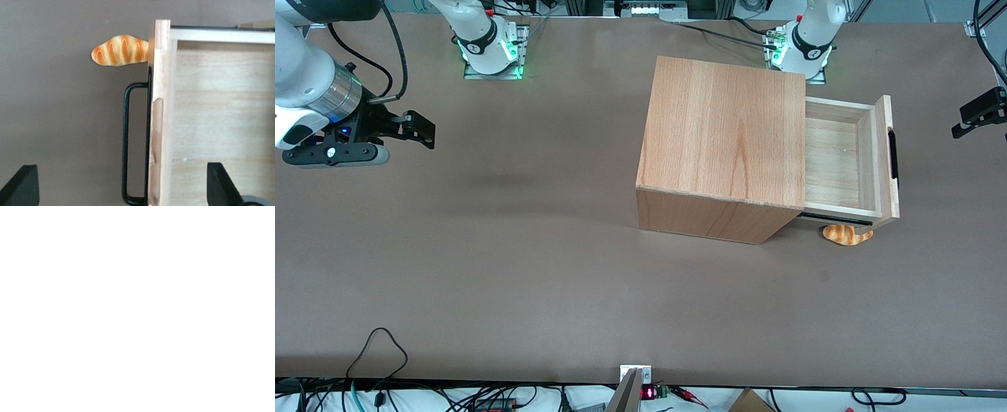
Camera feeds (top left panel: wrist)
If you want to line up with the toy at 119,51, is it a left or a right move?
Left

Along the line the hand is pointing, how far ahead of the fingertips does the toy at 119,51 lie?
Roughly 43.2 cm

